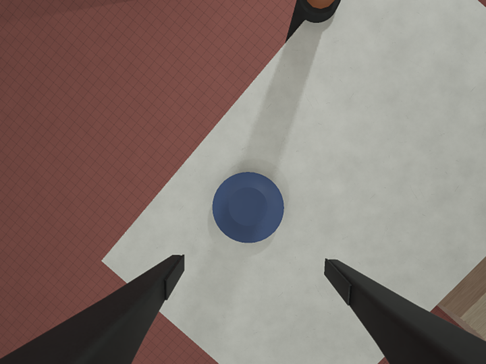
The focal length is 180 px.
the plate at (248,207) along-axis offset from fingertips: 28.0 centimeters.
